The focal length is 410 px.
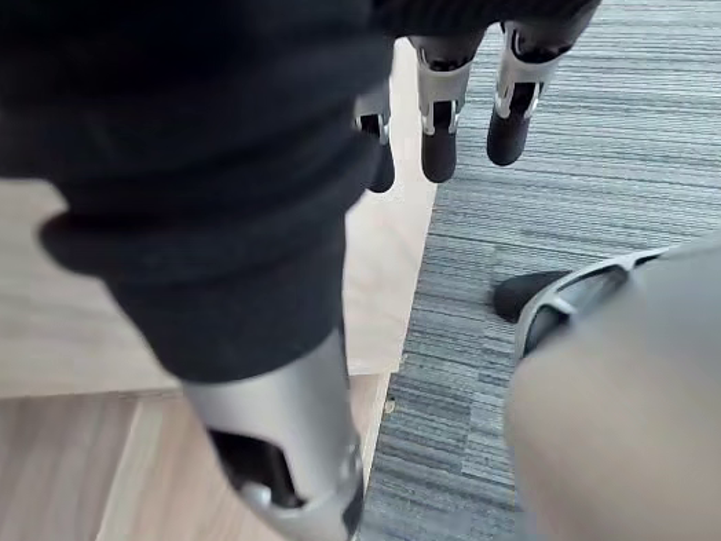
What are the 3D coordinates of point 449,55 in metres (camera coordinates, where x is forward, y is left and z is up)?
(0.132, -0.029, 0.069)

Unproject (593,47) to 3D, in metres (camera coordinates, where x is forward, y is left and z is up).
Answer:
(0.624, -0.359, 0.344)

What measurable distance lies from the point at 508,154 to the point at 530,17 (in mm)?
111

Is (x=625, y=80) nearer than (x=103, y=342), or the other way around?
(x=103, y=342)

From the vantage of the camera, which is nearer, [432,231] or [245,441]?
[245,441]

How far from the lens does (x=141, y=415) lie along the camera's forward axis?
0.523 ft

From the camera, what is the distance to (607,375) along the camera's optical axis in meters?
0.12

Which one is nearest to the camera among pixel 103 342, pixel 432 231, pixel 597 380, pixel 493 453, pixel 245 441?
pixel 245 441

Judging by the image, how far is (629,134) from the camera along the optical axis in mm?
581

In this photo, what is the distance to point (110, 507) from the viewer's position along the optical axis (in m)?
0.15

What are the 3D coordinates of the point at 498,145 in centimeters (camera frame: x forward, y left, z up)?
(17.2, -5.8, 5.3)

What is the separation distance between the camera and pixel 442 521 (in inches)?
20.91

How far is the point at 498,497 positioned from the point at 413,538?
121mm

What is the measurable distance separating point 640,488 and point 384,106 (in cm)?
13.5

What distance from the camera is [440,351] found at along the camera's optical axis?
22.81 inches

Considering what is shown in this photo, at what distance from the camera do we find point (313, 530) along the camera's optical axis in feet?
0.27

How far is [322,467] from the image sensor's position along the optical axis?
0.238 feet

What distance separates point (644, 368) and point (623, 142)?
0.59m

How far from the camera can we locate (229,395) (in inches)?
2.15

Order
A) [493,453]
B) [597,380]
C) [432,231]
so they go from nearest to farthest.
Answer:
[597,380], [493,453], [432,231]

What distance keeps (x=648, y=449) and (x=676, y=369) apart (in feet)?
0.07

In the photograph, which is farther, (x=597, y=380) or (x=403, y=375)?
(x=403, y=375)

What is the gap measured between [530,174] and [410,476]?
0.46m
